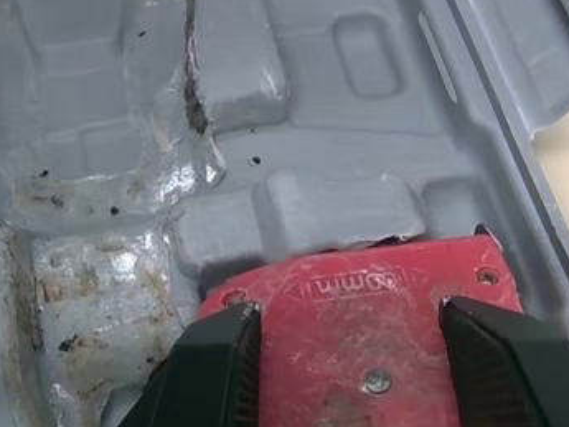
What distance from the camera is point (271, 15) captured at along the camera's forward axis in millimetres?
160

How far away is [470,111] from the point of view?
5.62 inches

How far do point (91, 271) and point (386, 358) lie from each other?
61mm

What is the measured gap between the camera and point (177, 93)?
5.82 inches

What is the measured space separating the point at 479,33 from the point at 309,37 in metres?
0.039

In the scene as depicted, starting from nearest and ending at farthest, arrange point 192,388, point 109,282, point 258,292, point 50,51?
point 192,388 < point 258,292 < point 109,282 < point 50,51

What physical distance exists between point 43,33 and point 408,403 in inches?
4.67

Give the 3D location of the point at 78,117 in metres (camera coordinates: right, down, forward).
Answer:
(-0.045, -0.021, 0.143)

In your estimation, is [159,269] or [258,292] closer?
[258,292]

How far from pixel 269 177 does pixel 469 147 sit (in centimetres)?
4.4

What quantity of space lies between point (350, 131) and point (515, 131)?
35 mm

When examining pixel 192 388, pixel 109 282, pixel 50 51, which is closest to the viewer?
pixel 192 388

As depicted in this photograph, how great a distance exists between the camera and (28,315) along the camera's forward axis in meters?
0.120

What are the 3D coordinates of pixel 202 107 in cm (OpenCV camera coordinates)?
(-1.8, -2.2, 14.1)

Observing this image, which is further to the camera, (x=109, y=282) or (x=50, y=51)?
(x=50, y=51)

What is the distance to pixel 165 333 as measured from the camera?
0.120 metres

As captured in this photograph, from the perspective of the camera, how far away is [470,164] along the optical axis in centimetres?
14.0

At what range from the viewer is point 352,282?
10.5 cm

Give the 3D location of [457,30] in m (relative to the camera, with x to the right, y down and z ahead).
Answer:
(0.040, -0.043, 0.154)

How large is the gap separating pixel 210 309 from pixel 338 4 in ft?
0.298

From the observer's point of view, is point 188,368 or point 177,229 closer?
point 188,368

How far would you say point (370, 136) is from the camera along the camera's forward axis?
5.65 inches

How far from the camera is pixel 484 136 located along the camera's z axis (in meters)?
0.140
